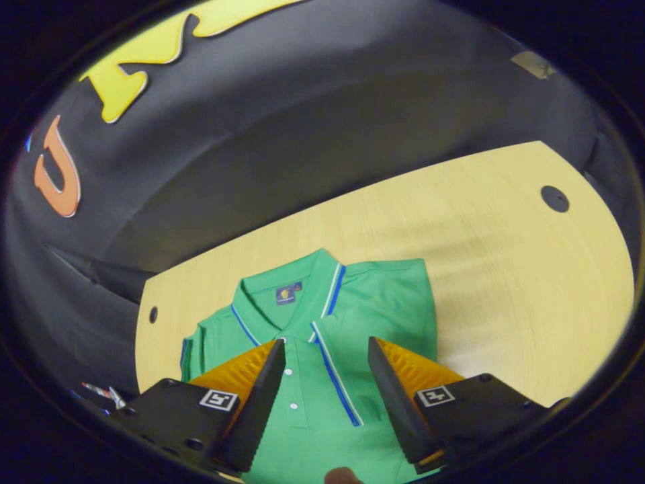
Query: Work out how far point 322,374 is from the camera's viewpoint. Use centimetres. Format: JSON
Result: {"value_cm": 18.8}
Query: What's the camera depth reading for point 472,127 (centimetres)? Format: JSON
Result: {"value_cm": 22.0}
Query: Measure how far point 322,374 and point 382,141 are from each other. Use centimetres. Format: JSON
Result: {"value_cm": 33.1}
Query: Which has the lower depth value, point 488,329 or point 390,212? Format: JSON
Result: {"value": "point 488,329"}
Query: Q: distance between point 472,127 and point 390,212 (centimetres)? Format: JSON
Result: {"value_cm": 21.3}
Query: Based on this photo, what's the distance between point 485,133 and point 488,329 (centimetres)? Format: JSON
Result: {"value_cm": 32.1}
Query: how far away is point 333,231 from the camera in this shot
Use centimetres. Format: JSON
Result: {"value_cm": 30.6}
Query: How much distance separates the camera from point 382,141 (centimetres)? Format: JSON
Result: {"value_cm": 25.7}
